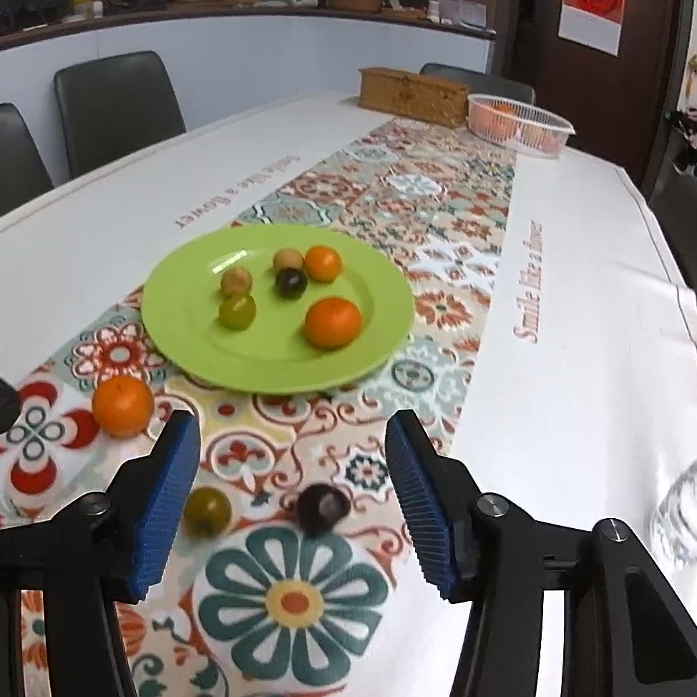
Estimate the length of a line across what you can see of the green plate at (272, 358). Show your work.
Physical span ≈ 21.3 cm
Edges: (142, 300), (412, 317)
Span in pixels = √((412 - 142)² + (317 - 300)²) = 271 px
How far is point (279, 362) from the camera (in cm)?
30.4
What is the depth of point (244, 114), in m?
0.905
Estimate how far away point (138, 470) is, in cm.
9.1
